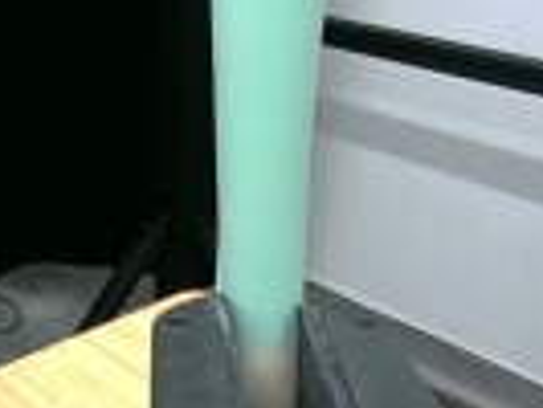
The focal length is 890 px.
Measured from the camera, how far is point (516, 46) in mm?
1554

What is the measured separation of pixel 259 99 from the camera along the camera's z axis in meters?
0.088

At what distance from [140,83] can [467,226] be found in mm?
730

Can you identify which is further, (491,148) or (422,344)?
(422,344)

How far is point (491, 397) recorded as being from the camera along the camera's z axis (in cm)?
174.6

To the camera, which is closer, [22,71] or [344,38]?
[344,38]

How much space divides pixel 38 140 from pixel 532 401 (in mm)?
1076

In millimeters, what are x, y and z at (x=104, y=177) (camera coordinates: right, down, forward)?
(-362, -55, 1906)

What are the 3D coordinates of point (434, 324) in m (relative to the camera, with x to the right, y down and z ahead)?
(0.325, 0.246, 1.810)

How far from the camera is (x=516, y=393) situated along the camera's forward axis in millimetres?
1718

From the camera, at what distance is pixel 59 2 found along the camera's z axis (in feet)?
5.492

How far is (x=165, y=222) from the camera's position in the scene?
171.0 centimetres

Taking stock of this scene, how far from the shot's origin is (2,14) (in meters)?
1.590

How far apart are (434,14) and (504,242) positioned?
0.427 metres

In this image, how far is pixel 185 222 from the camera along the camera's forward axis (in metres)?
1.710

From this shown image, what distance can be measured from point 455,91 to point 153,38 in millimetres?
625

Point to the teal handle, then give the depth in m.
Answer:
(267, 71), 0.087 m

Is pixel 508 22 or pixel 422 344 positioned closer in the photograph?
pixel 508 22
